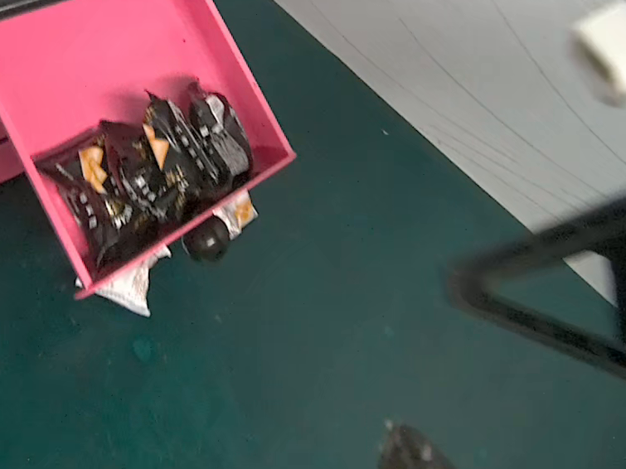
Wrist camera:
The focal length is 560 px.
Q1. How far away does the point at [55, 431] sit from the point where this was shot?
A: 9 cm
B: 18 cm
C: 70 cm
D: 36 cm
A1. D

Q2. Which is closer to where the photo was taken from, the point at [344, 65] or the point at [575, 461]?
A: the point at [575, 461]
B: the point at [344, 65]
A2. A

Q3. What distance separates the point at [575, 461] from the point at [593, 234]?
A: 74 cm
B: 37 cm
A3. B

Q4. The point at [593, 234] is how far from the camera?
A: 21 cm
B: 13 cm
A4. A

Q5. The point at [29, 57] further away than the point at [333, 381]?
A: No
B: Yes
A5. A

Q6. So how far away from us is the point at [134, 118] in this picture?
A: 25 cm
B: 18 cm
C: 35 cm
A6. C

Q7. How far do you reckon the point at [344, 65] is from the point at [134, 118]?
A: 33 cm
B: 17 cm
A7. A

